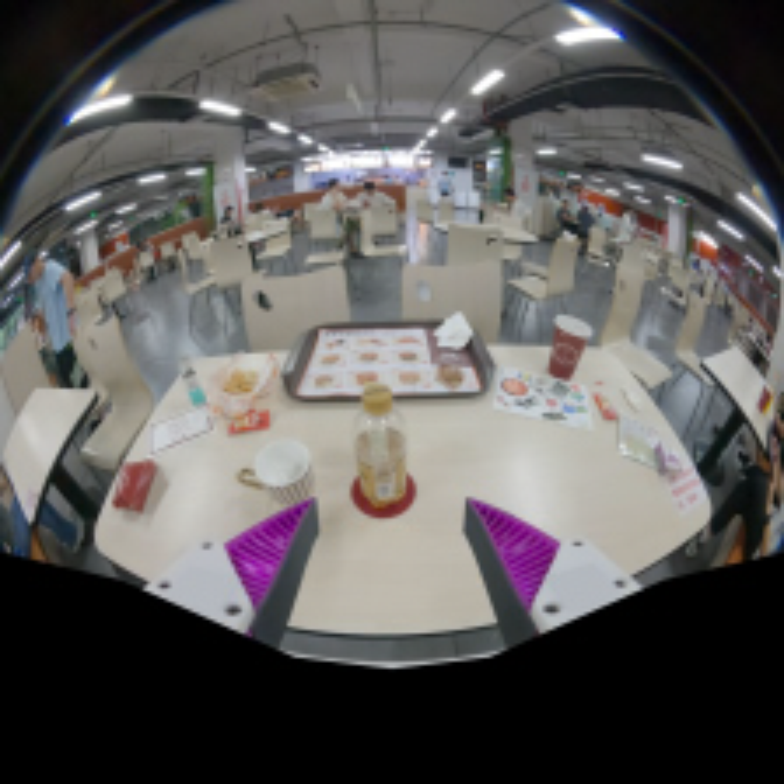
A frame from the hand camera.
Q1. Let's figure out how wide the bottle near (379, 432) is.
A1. 5.0 cm.

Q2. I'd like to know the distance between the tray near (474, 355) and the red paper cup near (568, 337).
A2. 21.0 cm.

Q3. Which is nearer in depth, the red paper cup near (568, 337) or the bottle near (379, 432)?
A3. The bottle.

